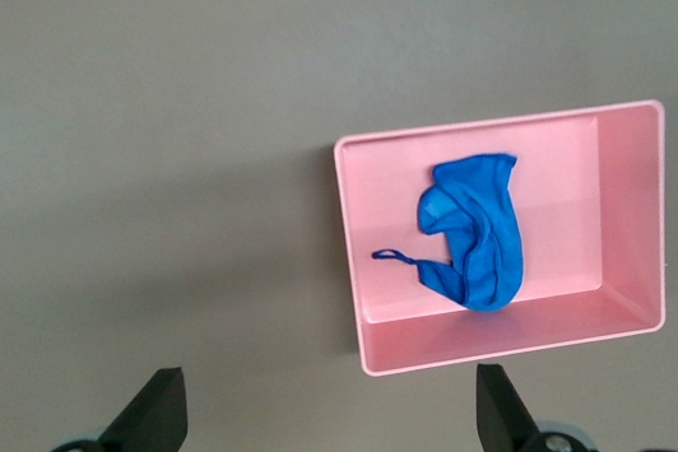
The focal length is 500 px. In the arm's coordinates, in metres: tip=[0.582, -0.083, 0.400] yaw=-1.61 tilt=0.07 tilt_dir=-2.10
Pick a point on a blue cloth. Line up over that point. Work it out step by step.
Blue cloth: at (467, 206)
Spot straight below the gripper: (328, 195)
Offset right in the image ~ 0.155 m
Offset up in the image ~ -0.013 m
Image right, in the arm's axes = (cos(yaw), sin(yaw)) = (cos(-1.61), sin(-1.61)) = (-0.039, -0.999)
Image up, in the arm's axes = (-sin(yaw), cos(yaw)) = (0.999, -0.039)
Move = offset right * image right + offset up * image up = 0.155 * (-0.039, -0.999) + (-0.013) * (0.999, -0.039) = (-0.019, -0.154) m
Goal = tip + move = (0.582, -0.083) + (-0.019, -0.154) = (0.563, -0.237) m
Length of the move = sqrt((-0.019)**2 + (-0.154)**2) = 0.155 m
Lined up already (within 0.02 m)? 0.155 >= 0.02, so no
